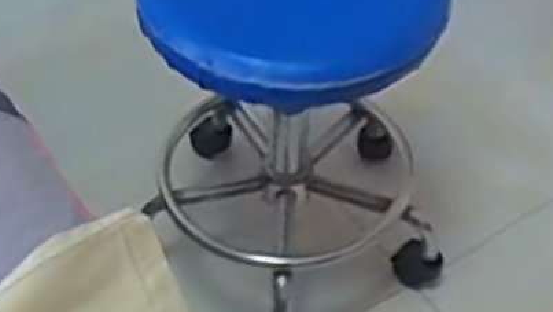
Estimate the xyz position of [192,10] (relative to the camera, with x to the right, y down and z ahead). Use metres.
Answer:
(-0.084, -0.146, 1.061)

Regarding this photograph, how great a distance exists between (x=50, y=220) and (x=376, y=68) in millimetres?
382

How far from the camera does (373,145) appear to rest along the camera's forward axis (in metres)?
1.485

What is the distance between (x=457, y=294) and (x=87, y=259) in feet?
2.310

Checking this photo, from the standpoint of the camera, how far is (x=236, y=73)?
1025mm

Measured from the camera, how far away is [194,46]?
103.1 centimetres

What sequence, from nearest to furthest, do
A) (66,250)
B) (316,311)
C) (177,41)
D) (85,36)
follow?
(66,250), (177,41), (316,311), (85,36)

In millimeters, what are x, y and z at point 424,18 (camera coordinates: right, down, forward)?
(150, -140, 1087)

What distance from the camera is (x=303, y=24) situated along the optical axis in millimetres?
1072

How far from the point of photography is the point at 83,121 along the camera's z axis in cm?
150.1

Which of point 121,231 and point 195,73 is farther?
point 195,73

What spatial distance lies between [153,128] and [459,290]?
491 millimetres

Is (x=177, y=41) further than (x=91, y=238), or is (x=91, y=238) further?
(x=177, y=41)

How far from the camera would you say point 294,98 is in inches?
41.02

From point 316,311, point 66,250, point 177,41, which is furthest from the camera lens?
point 316,311

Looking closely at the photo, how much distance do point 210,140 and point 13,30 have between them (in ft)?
1.210

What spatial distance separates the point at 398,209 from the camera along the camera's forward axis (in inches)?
50.40

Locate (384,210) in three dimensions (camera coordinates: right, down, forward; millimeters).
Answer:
(128, 65, 1276)

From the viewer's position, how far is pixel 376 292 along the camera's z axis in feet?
4.476

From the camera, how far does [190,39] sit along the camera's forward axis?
1035mm

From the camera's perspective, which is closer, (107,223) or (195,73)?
(107,223)

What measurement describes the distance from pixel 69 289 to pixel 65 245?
0.107ft

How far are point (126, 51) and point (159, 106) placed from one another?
0.140m
